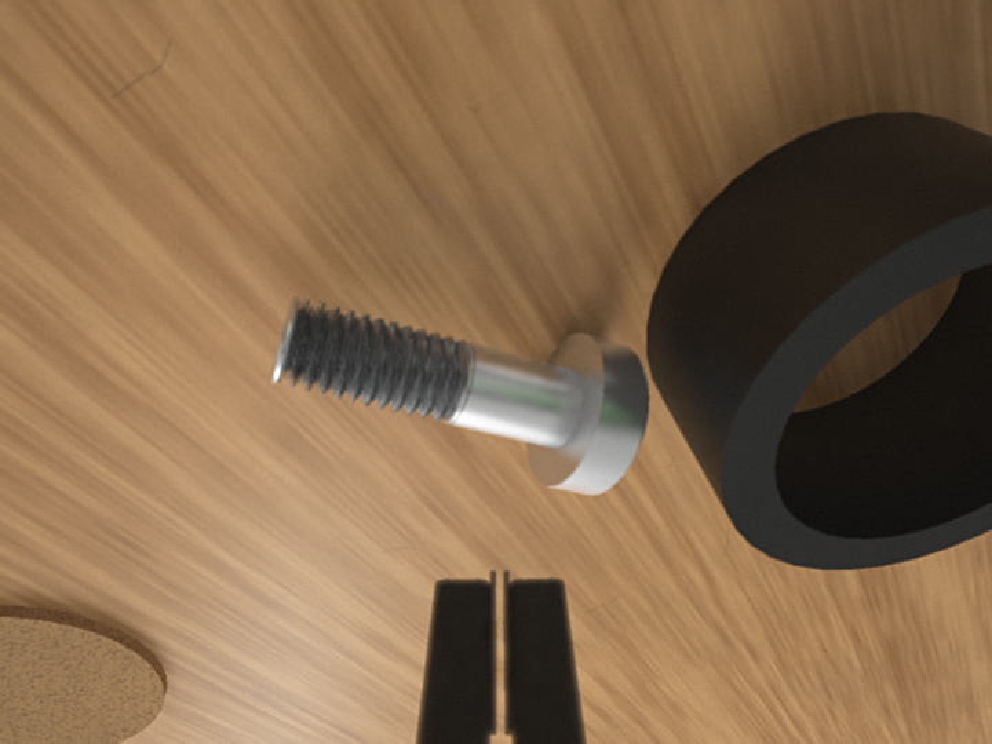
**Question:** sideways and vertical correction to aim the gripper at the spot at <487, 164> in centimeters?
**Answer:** left 0.2 / up 5.1

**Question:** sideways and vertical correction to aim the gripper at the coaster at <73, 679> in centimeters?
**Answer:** left 14.1 / down 11.5

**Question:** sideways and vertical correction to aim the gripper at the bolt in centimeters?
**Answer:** left 0.3 / up 0.7

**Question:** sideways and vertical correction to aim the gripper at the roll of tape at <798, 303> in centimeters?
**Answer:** right 5.4 / up 3.1

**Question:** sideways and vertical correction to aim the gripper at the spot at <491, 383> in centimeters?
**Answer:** left 0.2 / up 0.7

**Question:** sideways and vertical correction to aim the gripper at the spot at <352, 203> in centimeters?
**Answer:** left 3.2 / up 4.3

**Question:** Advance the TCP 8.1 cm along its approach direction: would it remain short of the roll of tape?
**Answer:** no

